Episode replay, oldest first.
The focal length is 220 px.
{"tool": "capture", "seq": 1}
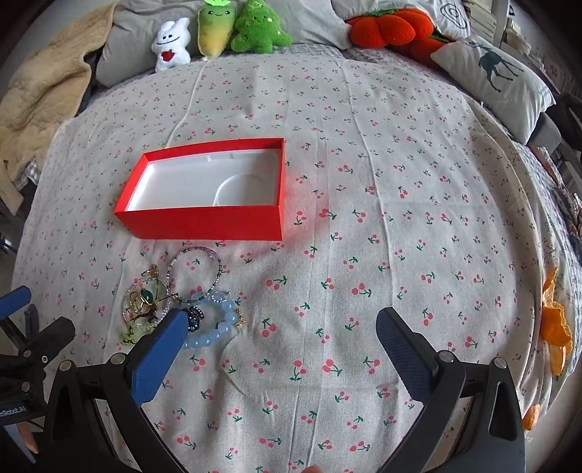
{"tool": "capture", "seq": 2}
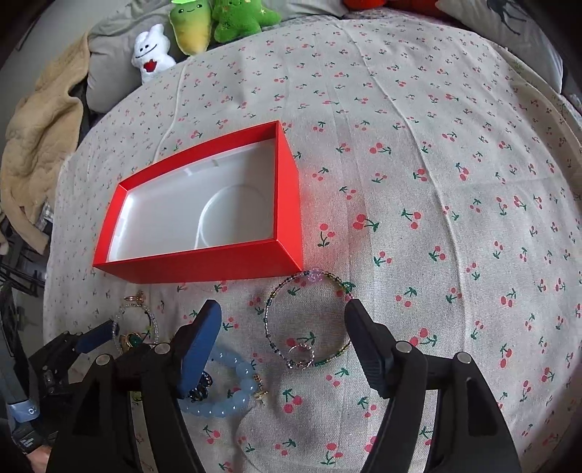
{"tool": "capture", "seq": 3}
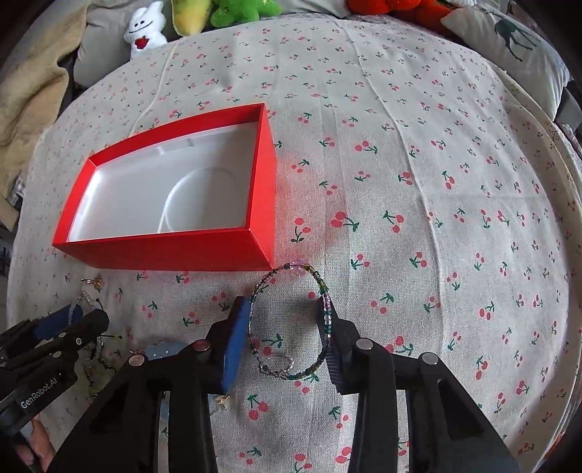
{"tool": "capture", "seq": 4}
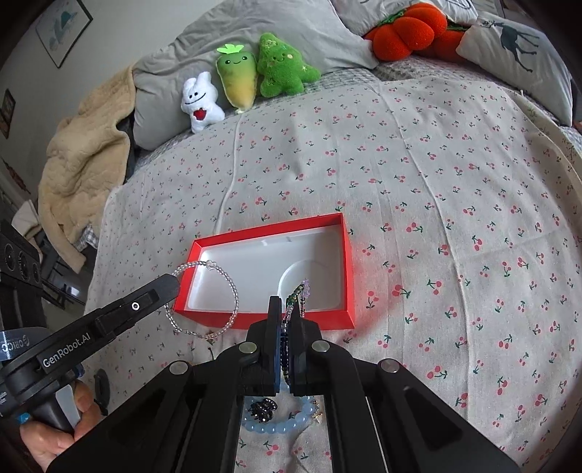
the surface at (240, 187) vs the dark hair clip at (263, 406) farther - the surface at (240, 187)
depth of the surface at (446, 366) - 13.4 centimeters
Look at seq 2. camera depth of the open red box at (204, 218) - 15.5 centimeters
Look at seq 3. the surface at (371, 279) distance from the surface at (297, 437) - 10.7 centimeters
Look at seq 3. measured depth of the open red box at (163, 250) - 11.0 centimeters
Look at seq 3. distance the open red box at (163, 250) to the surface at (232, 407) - 10.2 centimeters
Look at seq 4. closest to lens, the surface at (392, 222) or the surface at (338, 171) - the surface at (392, 222)
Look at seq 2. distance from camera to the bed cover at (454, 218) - 12.9 centimeters
